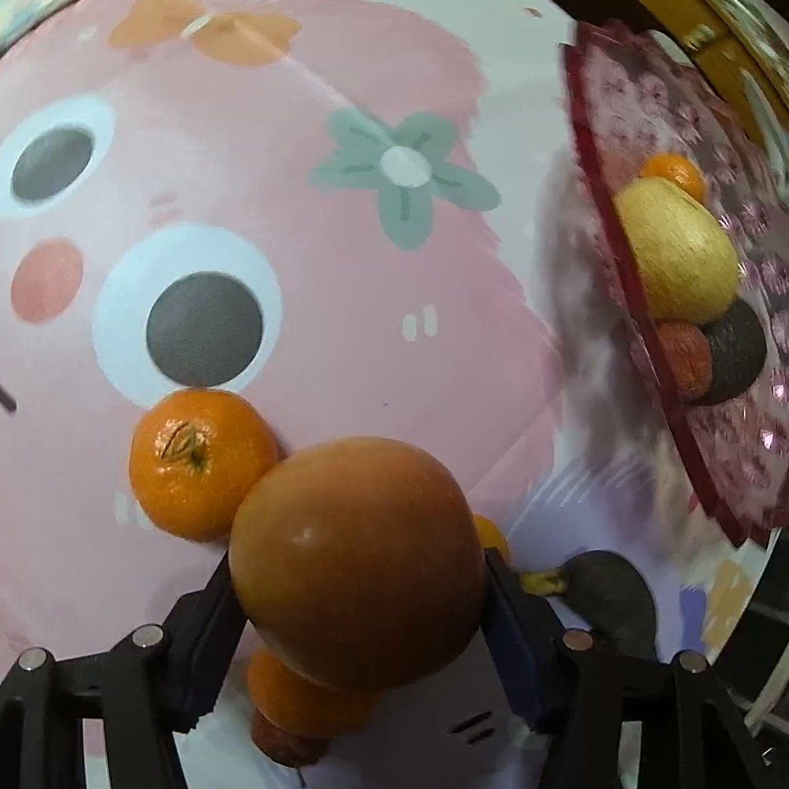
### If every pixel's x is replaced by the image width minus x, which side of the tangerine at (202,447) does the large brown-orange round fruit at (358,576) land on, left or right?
Left.

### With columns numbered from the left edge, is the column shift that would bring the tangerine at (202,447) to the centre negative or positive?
Positive.

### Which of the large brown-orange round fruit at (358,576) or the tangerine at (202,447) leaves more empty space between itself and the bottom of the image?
The tangerine.

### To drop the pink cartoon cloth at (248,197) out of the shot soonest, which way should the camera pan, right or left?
Right.

